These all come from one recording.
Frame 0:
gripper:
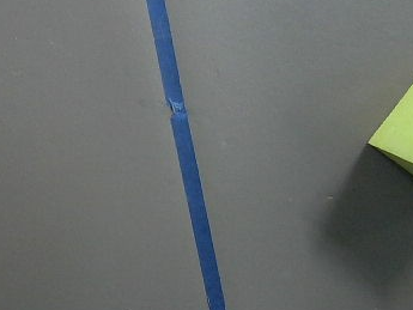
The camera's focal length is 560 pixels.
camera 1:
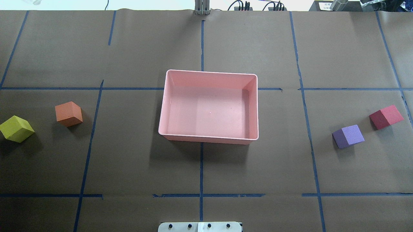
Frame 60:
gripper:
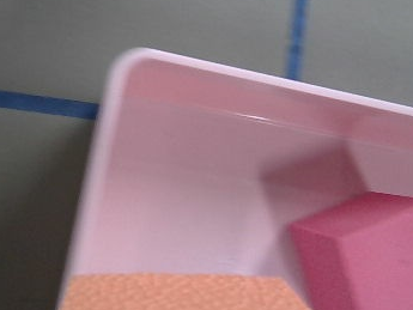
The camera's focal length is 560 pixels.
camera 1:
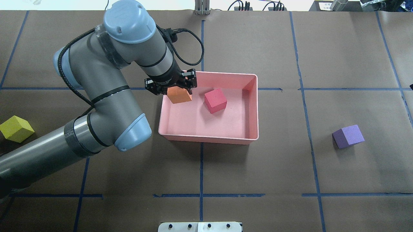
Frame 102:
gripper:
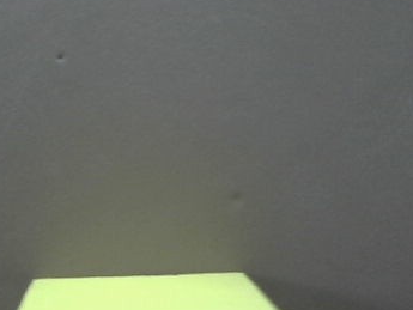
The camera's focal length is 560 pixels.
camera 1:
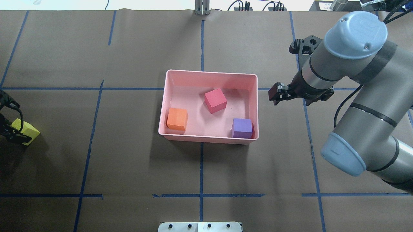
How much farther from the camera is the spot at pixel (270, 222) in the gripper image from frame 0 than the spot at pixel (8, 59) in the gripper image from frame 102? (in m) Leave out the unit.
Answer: 0.185
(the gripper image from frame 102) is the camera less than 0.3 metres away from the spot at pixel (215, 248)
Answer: Yep
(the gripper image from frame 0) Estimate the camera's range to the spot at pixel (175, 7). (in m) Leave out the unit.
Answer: 0.306
